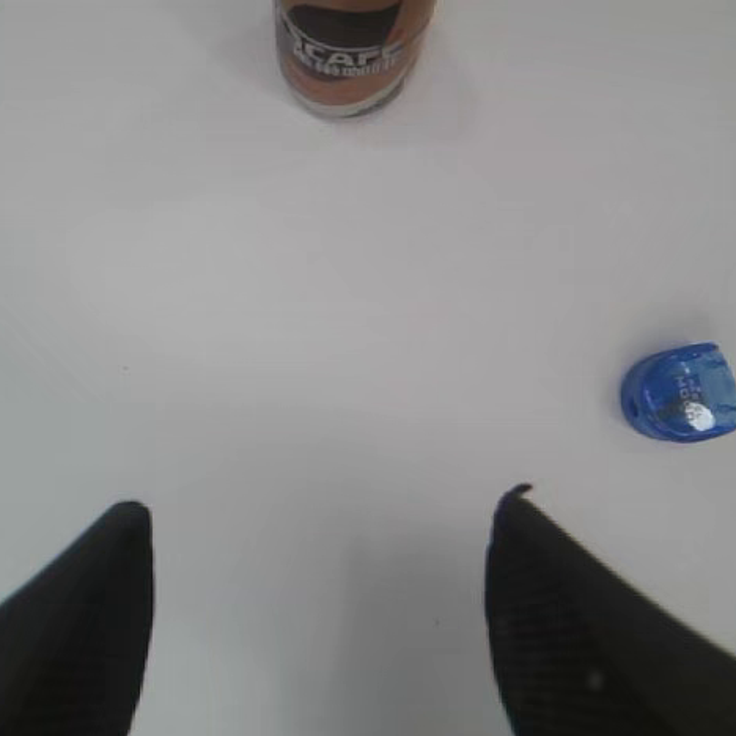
In order to be centred horizontally, the blue translucent pencil sharpener near [678, 393] would have to be shifted to the left.
To get the blue translucent pencil sharpener near [678, 393] to the position of the brown bottle near [346, 51], move it in camera terms 129 millimeters left, 116 millimeters up and 39 millimeters back.
